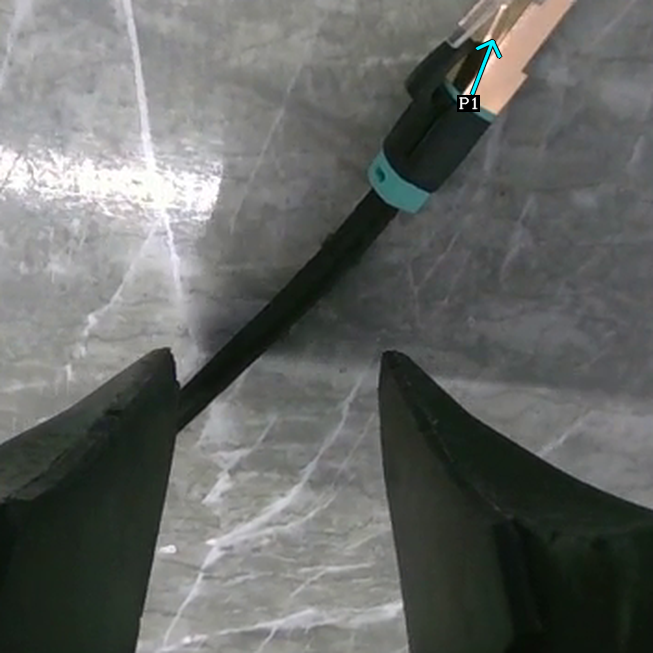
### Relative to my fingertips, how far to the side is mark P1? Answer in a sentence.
With respect to the gripper tips, the lateral displacement of mark P1 is 0.034 m to the right.

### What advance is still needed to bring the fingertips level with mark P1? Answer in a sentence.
The gripper's remaining advance to be level with mark P1 is 0.018 m.

